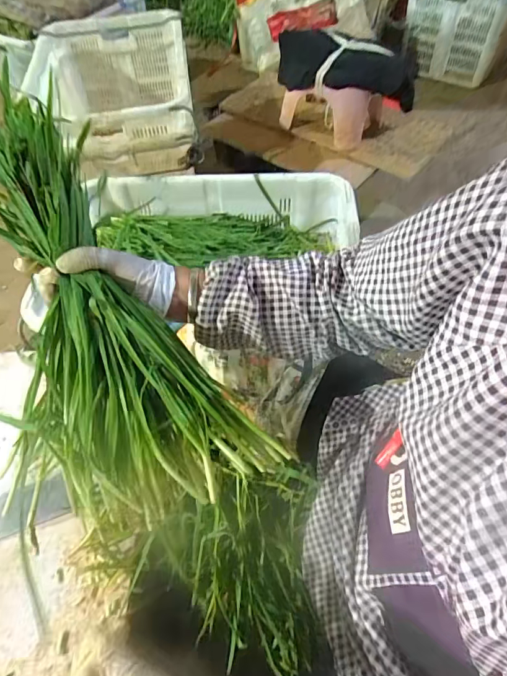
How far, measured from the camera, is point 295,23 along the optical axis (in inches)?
77.54

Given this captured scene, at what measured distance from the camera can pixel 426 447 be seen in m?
0.282

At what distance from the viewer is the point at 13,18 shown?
1.473 metres

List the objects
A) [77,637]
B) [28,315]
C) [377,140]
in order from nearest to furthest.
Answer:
1. [77,637]
2. [28,315]
3. [377,140]

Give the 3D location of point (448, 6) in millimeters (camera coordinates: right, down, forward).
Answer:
(924, -1573, 2045)

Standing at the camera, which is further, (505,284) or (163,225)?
(163,225)

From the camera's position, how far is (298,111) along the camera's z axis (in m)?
1.414

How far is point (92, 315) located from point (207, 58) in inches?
100.74

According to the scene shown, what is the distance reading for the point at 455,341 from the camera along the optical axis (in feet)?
0.961

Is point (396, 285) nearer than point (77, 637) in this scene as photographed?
Yes

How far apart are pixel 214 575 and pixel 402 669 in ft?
1.091

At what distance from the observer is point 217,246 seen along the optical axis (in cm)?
99.6

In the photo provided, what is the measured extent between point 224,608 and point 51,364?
475mm

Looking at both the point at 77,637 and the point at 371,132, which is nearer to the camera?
the point at 77,637

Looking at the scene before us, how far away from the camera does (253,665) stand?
651 millimetres

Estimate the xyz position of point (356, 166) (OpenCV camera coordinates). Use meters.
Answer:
(0.332, -0.551, 1.368)

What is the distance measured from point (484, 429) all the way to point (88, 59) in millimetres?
1708

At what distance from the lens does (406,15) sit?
2.148 meters

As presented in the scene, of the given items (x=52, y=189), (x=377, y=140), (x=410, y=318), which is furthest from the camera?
(x=377, y=140)

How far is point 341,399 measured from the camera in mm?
563

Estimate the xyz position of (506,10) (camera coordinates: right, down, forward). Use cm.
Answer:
(111.6, -144.3, 190.6)

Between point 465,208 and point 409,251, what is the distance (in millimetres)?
63

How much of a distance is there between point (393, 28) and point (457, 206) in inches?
94.72
